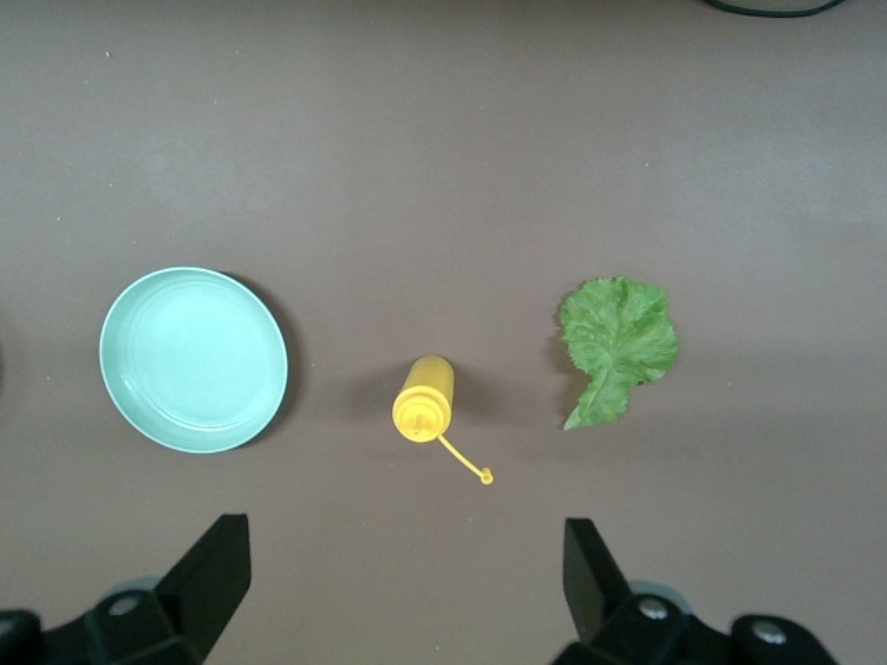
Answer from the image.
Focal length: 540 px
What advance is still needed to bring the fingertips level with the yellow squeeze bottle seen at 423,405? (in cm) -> about 26.0 cm
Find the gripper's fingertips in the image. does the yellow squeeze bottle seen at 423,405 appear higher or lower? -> higher
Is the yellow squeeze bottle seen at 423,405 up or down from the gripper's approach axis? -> down
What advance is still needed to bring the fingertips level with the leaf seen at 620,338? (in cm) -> about 38.7 cm
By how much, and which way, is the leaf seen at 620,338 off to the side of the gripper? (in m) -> right 0.192 m
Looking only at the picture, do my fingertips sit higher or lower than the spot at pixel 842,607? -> higher
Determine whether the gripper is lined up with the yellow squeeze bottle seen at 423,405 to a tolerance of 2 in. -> yep
